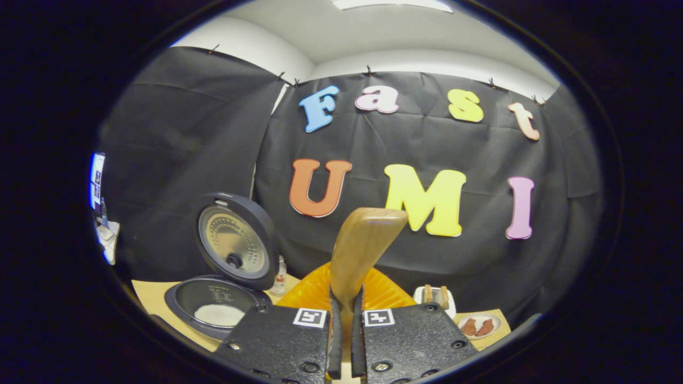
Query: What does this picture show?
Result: A fisheye view of a black gripper holding a wooden utensil in front of a table with an open rice cooker and other items, with colourful letters on a black curtain behind.
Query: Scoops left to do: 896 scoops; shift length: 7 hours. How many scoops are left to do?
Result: There are 896 scoops left to do.
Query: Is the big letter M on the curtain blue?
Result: No, the letter M is yellow.
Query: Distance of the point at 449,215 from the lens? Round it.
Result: About 59 centimetres.
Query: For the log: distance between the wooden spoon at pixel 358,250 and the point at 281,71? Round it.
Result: About 160 centimetres, straight-line.
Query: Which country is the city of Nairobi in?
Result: Nairobi is in Kenya.
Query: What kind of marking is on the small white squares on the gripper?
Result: Black blocky marker patterns
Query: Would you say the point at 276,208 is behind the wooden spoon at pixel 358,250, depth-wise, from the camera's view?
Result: yes
